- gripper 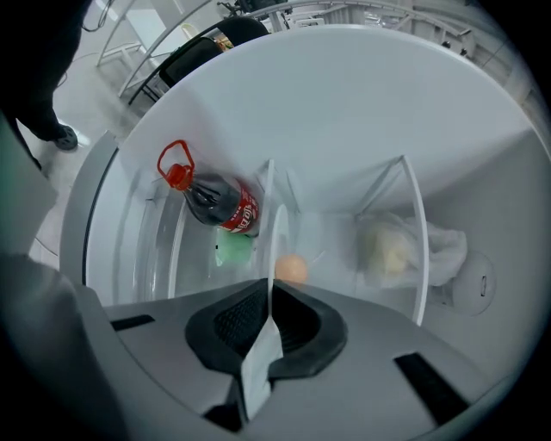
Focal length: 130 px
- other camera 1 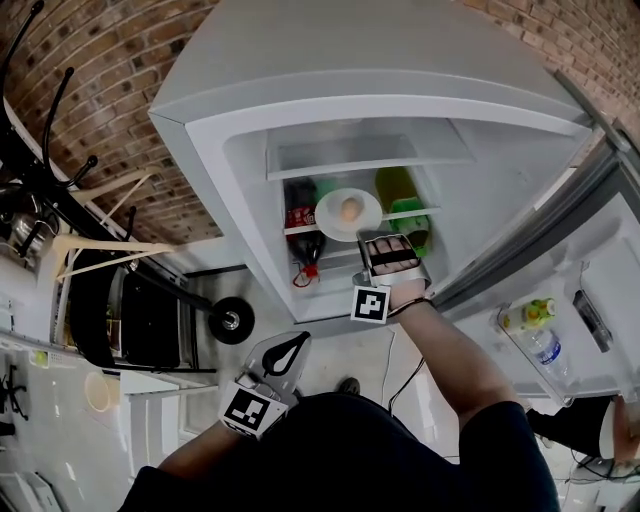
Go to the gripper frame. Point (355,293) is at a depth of 327 millimetres.
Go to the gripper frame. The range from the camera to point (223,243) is 284 millimetres.
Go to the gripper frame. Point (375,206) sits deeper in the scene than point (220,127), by 163 millimetres.
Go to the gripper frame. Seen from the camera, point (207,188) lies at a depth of 182 millimetres.
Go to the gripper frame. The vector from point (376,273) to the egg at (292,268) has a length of 255 millimetres.
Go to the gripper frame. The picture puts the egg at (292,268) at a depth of 138 millimetres.
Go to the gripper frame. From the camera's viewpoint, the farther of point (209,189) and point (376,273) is point (376,273).
